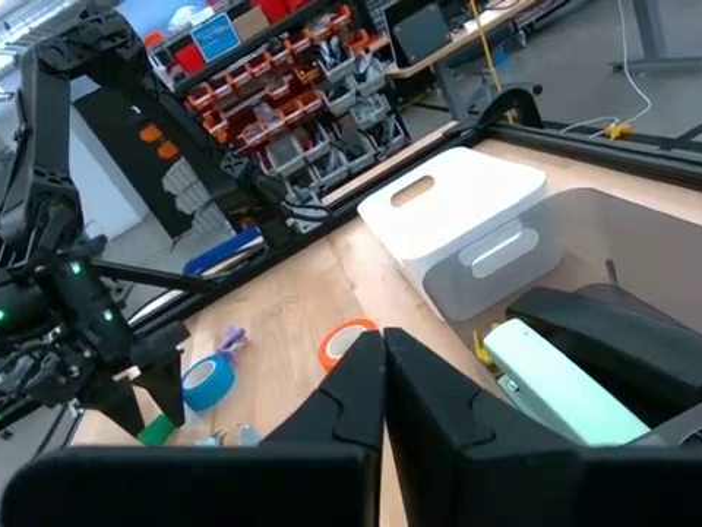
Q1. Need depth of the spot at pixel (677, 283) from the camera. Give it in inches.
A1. Depth: 11.6 inches.

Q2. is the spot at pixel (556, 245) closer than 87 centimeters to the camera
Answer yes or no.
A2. yes

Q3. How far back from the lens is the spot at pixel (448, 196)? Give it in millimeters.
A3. I'd estimate 498 millimeters.

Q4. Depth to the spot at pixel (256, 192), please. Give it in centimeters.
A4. Maybe 70.4 centimeters.

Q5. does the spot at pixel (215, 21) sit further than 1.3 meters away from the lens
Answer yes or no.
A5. yes

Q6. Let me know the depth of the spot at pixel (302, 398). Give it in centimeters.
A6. Its depth is about 44.1 centimeters.

